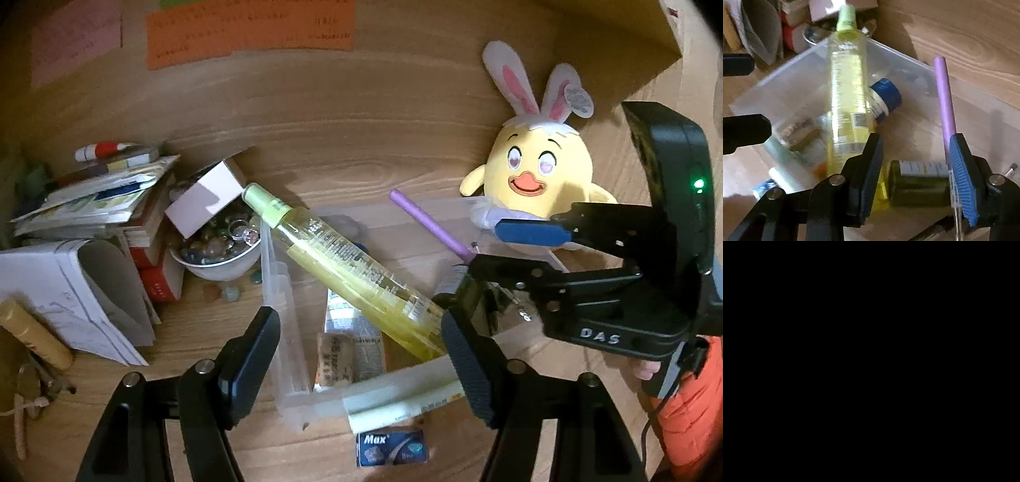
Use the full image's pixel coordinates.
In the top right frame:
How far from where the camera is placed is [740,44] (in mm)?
352

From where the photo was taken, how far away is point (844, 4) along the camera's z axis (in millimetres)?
232

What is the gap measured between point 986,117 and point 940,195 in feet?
0.437

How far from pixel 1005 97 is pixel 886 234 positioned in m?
0.230

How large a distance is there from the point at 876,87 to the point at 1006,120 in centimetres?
17.1

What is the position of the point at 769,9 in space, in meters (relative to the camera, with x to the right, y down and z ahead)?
(-0.158, -0.150, 0.254)

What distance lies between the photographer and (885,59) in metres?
0.225

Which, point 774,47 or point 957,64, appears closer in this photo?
point 957,64

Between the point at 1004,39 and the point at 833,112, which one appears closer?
the point at 833,112

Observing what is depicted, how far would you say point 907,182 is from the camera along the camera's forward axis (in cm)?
16.2

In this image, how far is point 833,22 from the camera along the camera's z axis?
0.276 m

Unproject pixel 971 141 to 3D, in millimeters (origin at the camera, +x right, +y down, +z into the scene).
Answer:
(112, 26, 224)

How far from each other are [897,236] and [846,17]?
0.743 feet

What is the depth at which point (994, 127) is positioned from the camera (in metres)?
0.229

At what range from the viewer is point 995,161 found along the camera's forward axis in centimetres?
20.7

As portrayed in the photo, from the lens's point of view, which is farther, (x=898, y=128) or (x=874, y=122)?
(x=898, y=128)

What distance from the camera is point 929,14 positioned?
0.244 m
